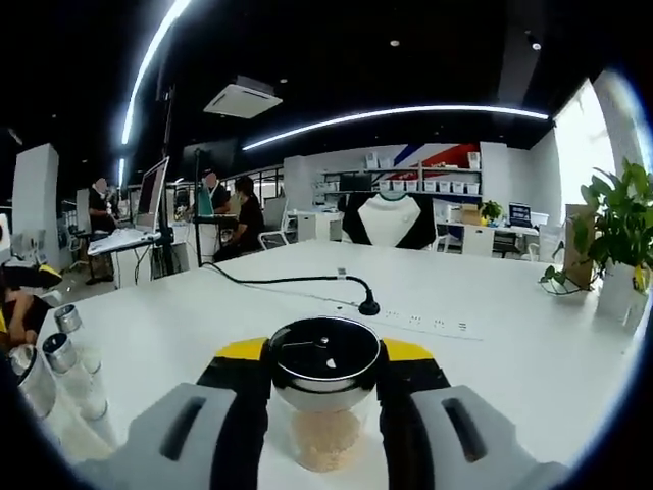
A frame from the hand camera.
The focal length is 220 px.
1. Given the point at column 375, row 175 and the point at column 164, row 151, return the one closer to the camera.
point at column 164, row 151
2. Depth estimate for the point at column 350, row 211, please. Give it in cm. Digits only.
110.6
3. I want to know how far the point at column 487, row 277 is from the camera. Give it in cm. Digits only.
48.1
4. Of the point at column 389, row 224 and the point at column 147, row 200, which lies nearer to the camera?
point at column 147, row 200
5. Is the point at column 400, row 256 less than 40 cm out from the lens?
no
